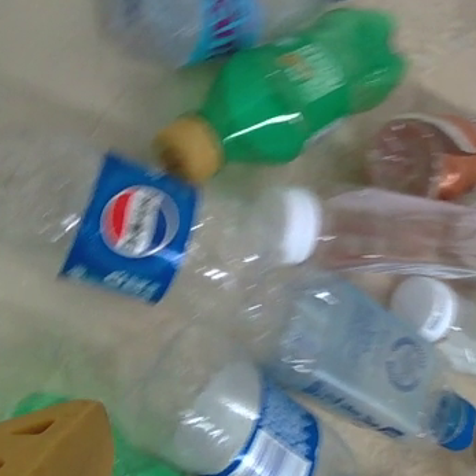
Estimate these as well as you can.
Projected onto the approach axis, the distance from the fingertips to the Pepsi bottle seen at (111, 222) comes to 11.3 cm.
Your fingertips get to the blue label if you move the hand 1.0 cm to the left, 10.9 cm down and 9.3 cm forward.
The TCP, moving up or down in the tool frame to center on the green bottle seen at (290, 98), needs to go 1.3 cm up.
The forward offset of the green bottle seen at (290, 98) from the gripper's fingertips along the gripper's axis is 18.9 cm.
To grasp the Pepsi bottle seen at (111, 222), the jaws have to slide left.
